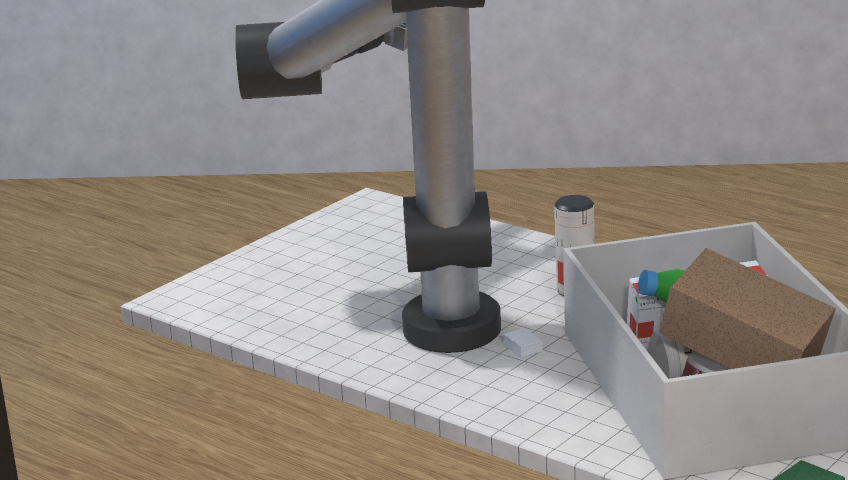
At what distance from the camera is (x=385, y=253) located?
8.145ft

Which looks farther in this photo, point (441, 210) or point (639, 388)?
point (441, 210)

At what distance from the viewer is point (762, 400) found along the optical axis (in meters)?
1.854

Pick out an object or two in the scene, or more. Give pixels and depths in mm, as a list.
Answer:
- block (522, 342): 2158 mm

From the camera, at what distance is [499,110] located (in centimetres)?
488.2

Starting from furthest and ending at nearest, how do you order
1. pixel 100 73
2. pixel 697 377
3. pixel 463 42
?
1. pixel 100 73
2. pixel 463 42
3. pixel 697 377

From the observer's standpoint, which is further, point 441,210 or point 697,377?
point 441,210

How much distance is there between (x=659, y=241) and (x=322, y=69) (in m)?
0.508

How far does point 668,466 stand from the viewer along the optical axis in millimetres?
1860

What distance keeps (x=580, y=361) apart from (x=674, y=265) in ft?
0.607

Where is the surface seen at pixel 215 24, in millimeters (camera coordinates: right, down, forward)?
(-597, -617, 4852)

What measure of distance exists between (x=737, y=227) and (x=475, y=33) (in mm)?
2675

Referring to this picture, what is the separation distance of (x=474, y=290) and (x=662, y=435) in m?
0.417

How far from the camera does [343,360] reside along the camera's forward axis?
217.5 cm

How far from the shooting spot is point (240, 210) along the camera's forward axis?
476.8 centimetres

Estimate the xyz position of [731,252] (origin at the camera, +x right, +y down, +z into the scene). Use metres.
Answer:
(0.400, 0.016, 2.208)

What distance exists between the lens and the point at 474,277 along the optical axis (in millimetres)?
2183

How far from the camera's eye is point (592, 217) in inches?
89.37
